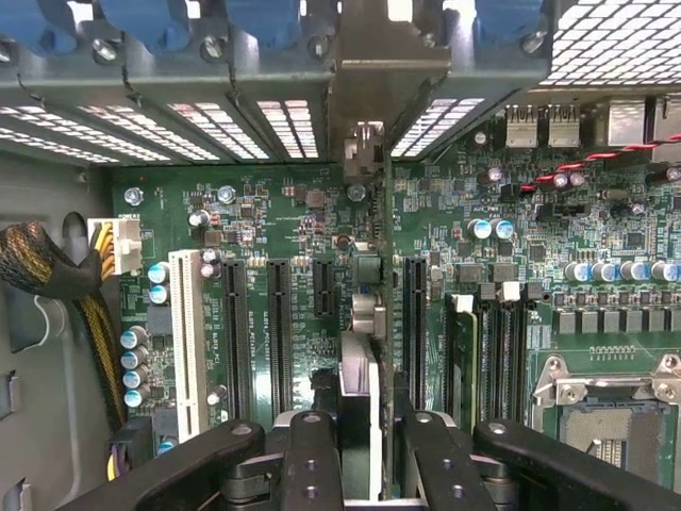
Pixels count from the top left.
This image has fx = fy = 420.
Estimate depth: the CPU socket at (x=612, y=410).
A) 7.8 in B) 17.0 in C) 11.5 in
A) 7.8 in
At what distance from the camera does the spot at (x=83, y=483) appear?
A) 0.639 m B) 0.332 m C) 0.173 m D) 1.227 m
C) 0.173 m
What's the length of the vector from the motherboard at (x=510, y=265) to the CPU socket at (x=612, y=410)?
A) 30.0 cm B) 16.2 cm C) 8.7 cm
C) 8.7 cm
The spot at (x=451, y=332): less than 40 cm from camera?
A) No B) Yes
B) Yes
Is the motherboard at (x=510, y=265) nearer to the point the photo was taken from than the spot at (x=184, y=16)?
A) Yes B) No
B) No
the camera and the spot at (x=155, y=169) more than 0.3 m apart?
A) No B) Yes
A) No
